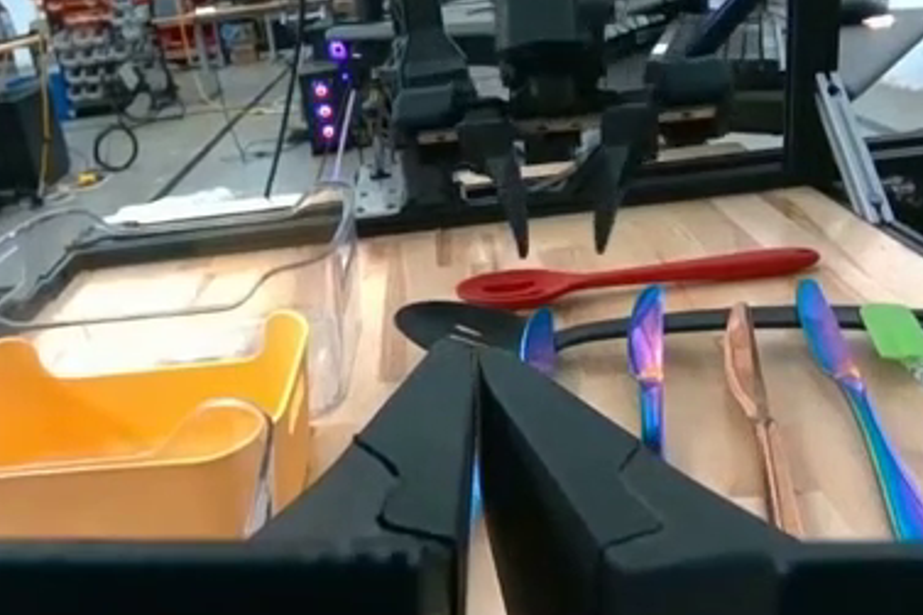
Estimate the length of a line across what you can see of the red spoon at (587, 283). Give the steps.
Actual span ≈ 25.5 cm
Opposite edges: (459, 294), (813, 264)
Span in pixels = √((813 - 459)² + (294 - 264)²) = 355 px
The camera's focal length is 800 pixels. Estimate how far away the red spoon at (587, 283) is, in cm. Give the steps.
Distance = focal length · actual span / span in pixels = 800 · 25.5 / 355 = 57.5 cm
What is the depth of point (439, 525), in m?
0.06
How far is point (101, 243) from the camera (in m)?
0.73
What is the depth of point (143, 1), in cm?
446.4
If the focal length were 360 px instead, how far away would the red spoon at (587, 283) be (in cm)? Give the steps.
Distance = focal length · actual span / span in pixels = 360 · 25.5 / 355 = 25.9 cm
